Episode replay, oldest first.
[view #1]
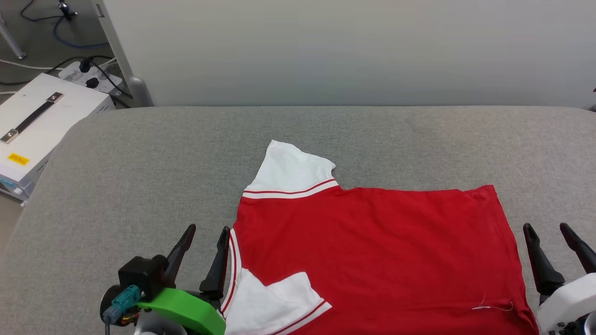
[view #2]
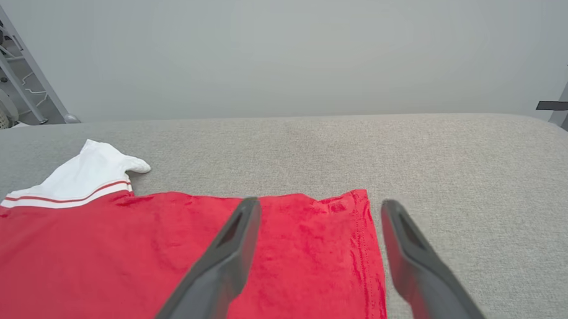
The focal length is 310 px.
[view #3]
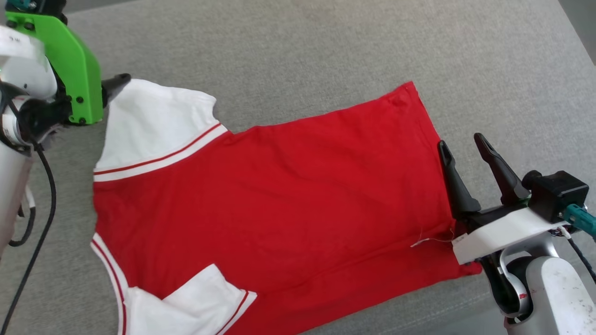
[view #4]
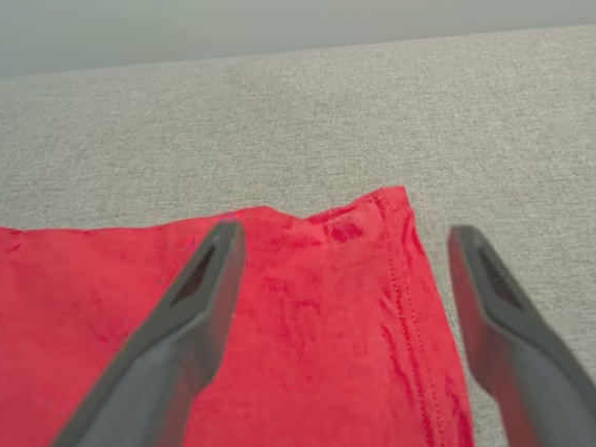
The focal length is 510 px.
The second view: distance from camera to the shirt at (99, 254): 28 cm
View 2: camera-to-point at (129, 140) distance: 44 cm
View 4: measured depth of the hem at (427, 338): 18 cm
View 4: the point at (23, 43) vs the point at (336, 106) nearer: The point at (336, 106)
